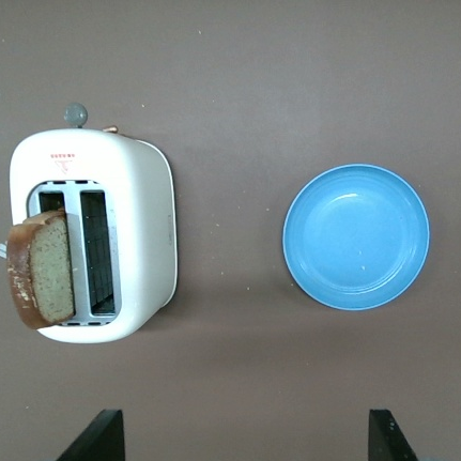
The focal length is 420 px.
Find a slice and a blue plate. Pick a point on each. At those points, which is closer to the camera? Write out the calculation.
Slice: at (39, 261), depth ≈ 37.0 cm
Blue plate: at (357, 227), depth ≈ 57.2 cm
Compare the depths: 37.0 < 57.2
Answer: slice
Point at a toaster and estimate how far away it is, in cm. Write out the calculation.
Pixel: (110, 179)
Edges: (88, 129), (99, 341)
Span in the image = √((99 − 88)² + (341 − 129)²) = 212 px
True span ≈ 21.7 cm
Depth = focal length × true span ÷ span in the image = 420 × 21.7 ÷ 212 = 43.0 cm
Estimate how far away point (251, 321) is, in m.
0.600
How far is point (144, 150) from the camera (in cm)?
47.9
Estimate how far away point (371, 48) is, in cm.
54.1
